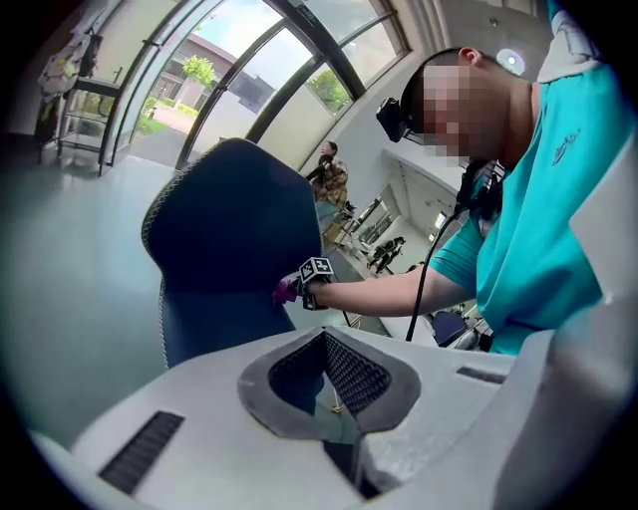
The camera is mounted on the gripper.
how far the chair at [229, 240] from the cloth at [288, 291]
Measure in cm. ~29.2 cm
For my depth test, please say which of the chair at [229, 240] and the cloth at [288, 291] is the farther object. The cloth
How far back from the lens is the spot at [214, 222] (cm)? ~28.3 cm
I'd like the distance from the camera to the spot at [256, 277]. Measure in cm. ~45.2 cm
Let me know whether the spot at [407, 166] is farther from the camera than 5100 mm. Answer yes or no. No
